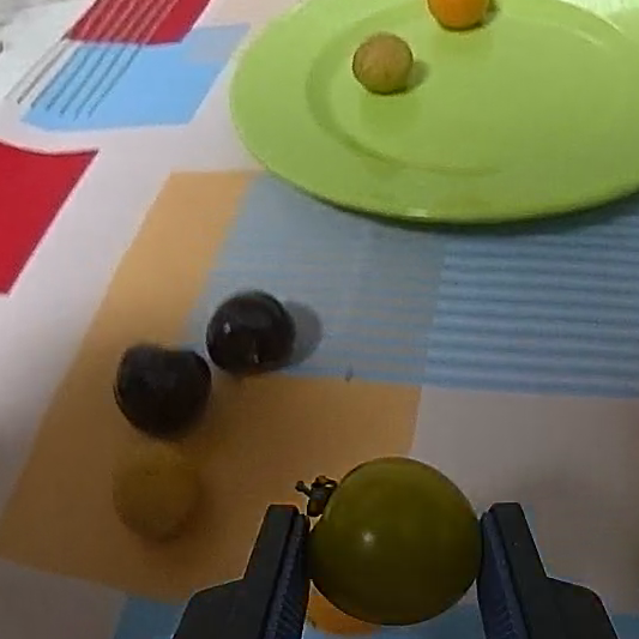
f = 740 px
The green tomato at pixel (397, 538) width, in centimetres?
2.6
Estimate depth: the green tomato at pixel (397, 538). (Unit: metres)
0.108
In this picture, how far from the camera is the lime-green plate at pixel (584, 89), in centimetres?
31.0
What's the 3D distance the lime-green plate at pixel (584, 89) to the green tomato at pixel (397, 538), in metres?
0.259
